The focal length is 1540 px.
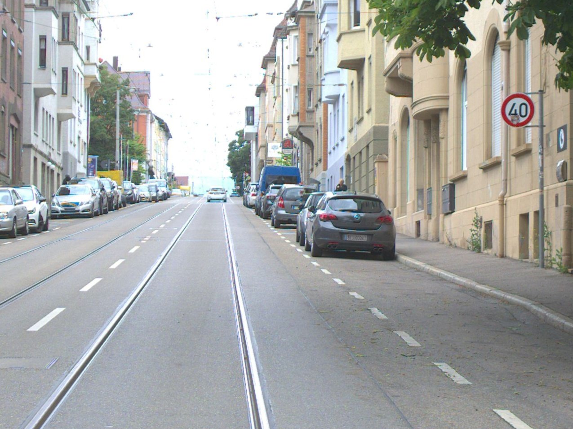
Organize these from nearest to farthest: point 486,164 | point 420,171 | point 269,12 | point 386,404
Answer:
1. point 386,404
2. point 486,164
3. point 269,12
4. point 420,171

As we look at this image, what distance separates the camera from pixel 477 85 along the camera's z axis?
120 ft

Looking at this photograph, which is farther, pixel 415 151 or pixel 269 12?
pixel 415 151

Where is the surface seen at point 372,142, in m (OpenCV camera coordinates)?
(3.30, -2.72, 58.93)

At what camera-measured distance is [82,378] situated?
12.2 meters

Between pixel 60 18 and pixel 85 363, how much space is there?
222 ft

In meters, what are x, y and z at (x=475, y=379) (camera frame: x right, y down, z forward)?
(1.57, 1.37, 12.92)

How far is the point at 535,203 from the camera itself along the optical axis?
28.1m

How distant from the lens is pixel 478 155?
36458 mm

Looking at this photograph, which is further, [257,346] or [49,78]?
[49,78]

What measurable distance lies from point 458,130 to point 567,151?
1174 cm

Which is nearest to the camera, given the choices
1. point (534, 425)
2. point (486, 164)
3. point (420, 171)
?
point (534, 425)

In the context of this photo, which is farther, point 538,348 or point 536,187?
point 536,187

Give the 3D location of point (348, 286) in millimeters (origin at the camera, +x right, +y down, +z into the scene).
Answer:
(939, 1087, 23628)

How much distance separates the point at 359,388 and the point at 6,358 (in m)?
3.40

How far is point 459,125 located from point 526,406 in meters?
26.6

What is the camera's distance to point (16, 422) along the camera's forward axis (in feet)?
32.8

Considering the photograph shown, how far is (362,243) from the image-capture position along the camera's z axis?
32.9m

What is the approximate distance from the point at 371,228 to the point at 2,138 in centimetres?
3344

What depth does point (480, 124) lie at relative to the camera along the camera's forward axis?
36.5 m

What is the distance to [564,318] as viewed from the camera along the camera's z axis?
60.1 ft

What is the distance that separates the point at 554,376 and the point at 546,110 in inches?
518

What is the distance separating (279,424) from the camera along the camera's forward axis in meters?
10.2
